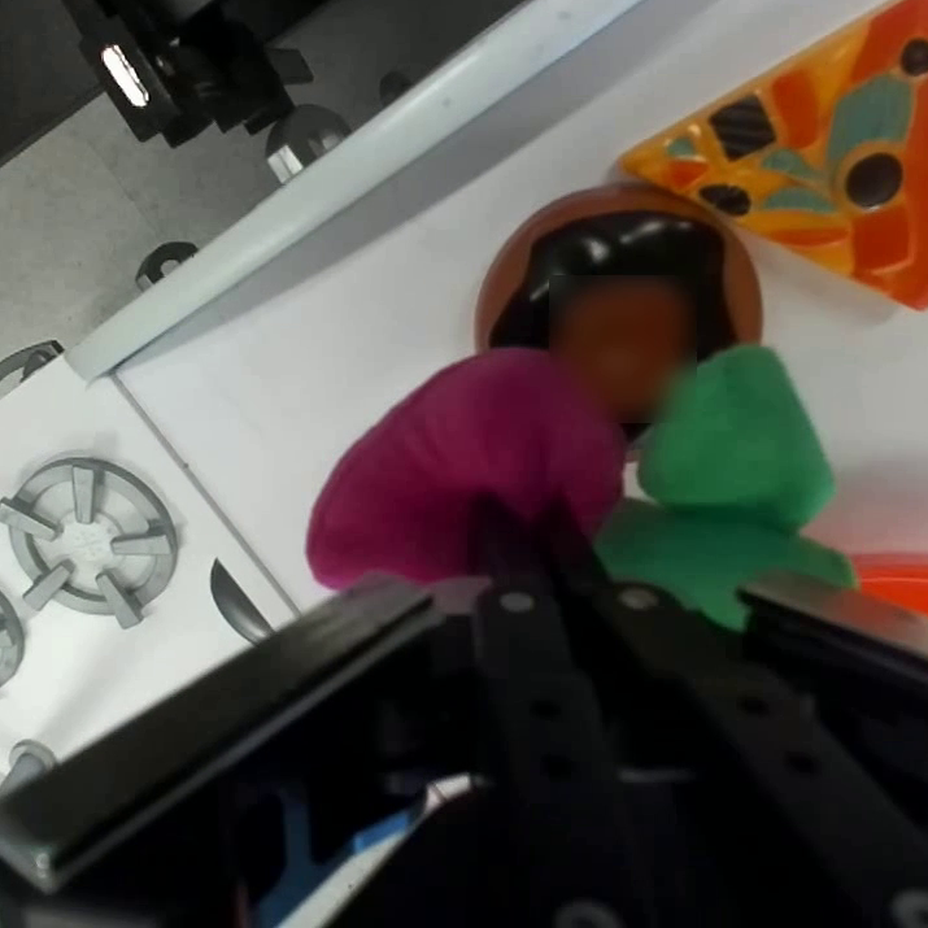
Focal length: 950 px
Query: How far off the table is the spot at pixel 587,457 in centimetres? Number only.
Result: 6.1
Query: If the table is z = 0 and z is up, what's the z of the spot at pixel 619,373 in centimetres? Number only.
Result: 2.8
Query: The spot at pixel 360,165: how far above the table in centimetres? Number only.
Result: 4.8
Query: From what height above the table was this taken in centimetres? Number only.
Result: 22.1
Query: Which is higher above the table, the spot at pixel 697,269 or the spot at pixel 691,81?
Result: spot at pixel 697,269
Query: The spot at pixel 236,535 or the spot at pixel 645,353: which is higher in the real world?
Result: spot at pixel 645,353
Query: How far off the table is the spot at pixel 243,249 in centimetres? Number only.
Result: 4.4
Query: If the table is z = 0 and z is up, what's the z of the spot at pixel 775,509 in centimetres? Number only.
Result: 6.3
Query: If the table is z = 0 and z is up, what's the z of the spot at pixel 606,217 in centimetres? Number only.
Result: 1.8
